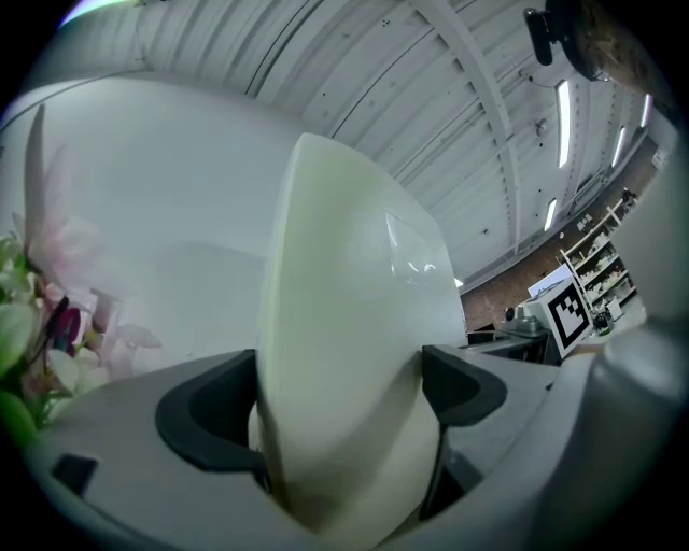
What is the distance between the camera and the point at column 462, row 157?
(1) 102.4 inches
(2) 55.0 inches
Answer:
2
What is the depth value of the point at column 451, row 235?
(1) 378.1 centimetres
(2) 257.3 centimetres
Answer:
2
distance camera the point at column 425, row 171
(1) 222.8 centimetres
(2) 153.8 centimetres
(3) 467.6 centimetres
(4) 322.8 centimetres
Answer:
2
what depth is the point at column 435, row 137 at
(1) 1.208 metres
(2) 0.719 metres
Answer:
1
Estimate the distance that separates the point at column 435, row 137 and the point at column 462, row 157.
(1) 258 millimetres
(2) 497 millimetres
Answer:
2
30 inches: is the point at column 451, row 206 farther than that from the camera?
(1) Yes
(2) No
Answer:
1
